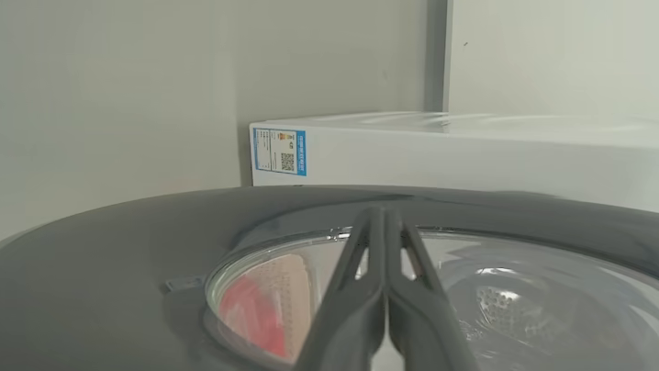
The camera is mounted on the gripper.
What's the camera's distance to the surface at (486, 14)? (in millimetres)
about 942 mm
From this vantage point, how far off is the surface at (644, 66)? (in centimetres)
about 74.4 cm
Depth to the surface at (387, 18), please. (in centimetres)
about 92.0 cm
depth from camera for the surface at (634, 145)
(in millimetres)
about 356 mm
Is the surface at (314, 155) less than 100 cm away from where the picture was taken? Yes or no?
yes
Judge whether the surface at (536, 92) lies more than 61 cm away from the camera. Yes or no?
yes
